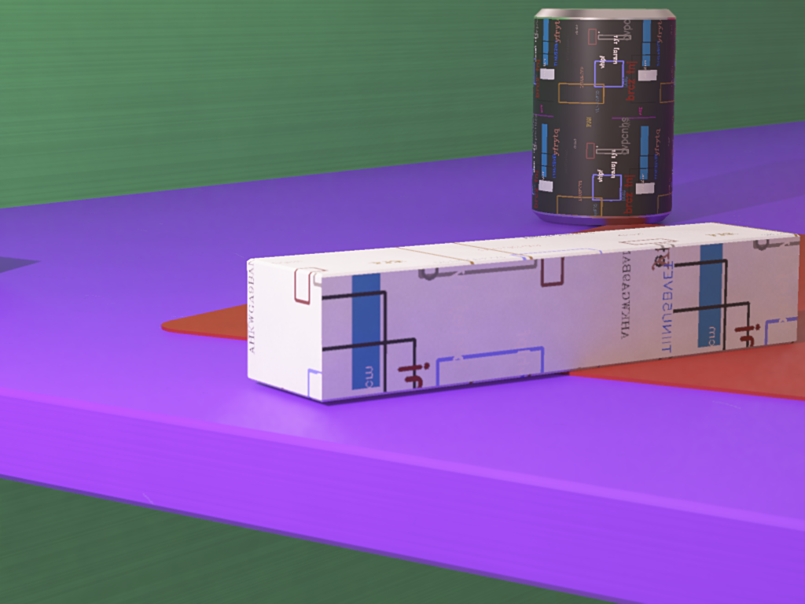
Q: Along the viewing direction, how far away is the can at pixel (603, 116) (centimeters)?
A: 106.0 centimeters
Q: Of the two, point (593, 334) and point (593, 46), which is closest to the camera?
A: point (593, 334)
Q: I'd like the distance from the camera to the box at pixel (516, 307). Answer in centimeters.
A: 64.4 centimeters
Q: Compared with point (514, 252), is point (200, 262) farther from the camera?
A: yes
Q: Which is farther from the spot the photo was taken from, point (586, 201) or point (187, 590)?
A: point (187, 590)
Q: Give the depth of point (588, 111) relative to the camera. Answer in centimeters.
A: 106.1 centimeters
